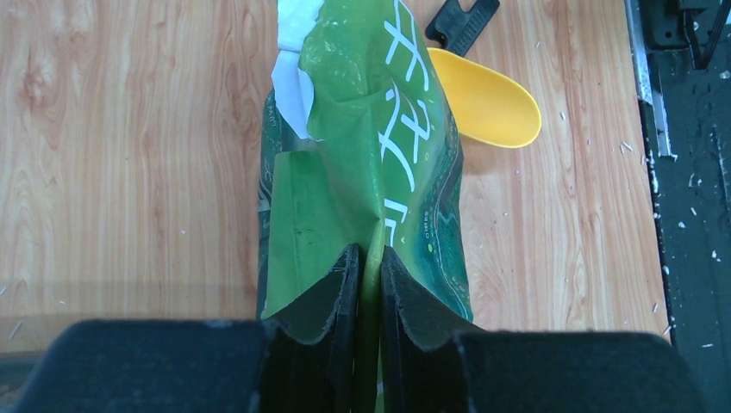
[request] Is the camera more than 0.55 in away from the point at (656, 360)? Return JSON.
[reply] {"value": true}
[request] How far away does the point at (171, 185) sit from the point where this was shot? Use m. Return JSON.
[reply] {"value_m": 0.326}
